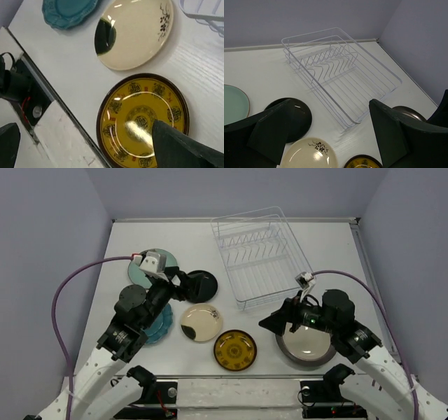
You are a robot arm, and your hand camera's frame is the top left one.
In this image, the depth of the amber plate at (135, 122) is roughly 371 millimetres.
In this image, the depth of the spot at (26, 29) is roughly 651 millimetres.
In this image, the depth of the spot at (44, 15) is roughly 581 millimetres.
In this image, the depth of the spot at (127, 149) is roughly 366 millimetres.
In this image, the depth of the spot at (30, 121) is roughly 528 millimetres.
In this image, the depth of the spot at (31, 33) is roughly 630 millimetres.
